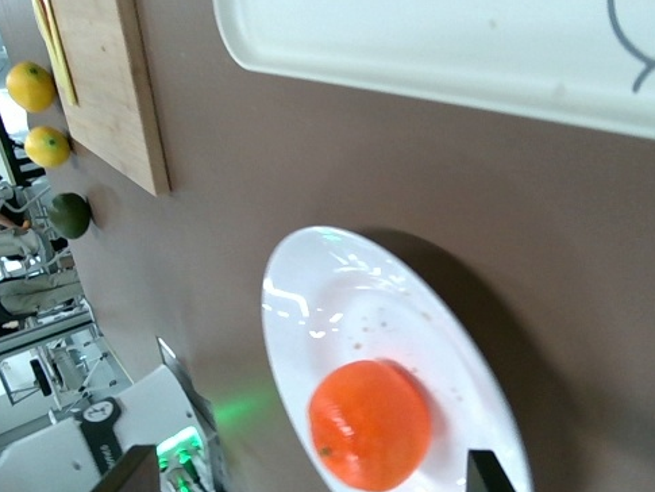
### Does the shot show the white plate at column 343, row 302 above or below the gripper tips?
In the shot, the white plate at column 343, row 302 is above the gripper tips.

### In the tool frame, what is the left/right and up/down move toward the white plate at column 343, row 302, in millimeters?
Move the gripper 7 millimeters right and 20 millimeters up.

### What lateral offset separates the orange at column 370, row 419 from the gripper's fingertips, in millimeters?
It's 22 millimeters right.

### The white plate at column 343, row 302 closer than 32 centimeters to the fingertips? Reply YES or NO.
YES.

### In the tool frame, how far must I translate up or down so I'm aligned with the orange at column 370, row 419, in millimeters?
In the end effector's frame, the vertical correction needed to align with the orange at column 370, row 419 is 33 millimeters down.

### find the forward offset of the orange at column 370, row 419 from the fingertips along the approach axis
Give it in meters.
0.110 meters in the pointing direction.

